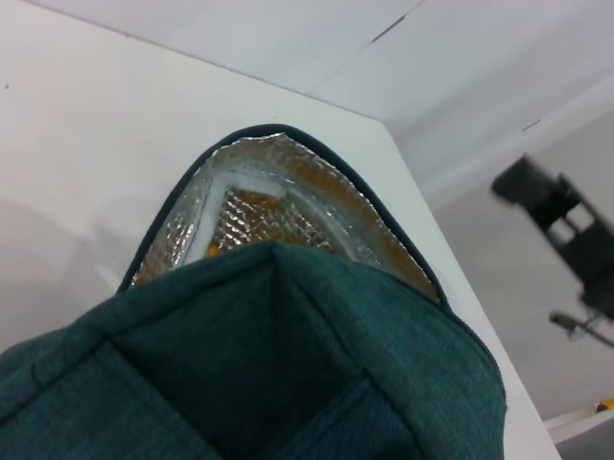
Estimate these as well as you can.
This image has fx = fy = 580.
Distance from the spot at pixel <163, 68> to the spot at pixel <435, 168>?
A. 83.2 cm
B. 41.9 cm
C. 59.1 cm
A.
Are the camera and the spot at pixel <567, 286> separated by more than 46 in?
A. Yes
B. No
A.
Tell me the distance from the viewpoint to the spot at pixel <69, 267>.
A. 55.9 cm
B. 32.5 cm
B.
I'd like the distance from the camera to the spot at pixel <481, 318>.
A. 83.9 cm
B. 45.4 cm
A.
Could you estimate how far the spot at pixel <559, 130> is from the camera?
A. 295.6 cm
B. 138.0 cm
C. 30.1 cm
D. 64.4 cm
B.
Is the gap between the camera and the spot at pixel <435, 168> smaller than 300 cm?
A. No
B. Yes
B.
